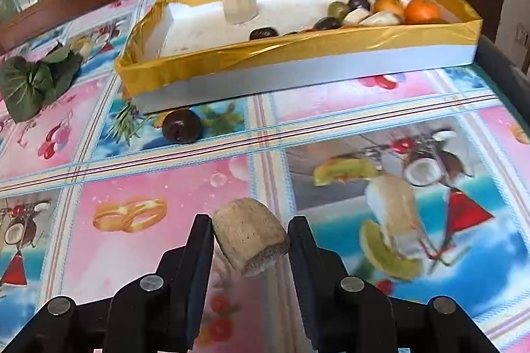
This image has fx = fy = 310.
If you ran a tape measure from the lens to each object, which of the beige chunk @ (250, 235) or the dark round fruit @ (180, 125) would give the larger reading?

the dark round fruit

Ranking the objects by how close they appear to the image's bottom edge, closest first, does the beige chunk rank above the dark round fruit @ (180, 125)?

yes

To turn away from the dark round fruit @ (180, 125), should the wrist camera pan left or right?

right

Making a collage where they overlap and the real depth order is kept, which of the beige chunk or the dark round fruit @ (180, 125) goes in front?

the beige chunk

